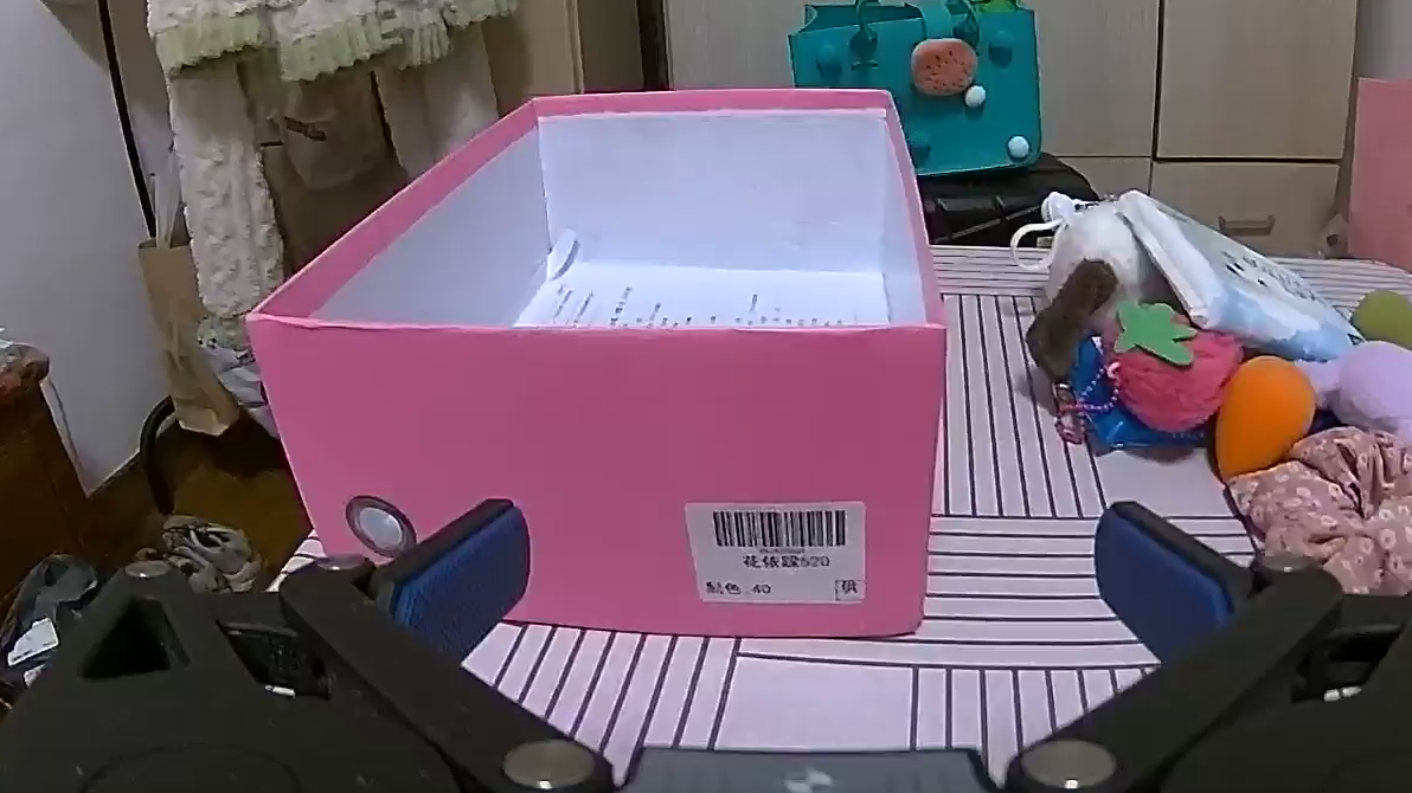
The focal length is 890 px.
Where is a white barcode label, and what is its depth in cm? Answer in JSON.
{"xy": [775, 550], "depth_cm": 24.6}
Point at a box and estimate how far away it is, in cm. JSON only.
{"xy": [602, 400], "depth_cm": 22.8}
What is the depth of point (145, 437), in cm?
124.7
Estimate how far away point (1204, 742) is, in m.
0.061
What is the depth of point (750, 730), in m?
0.231
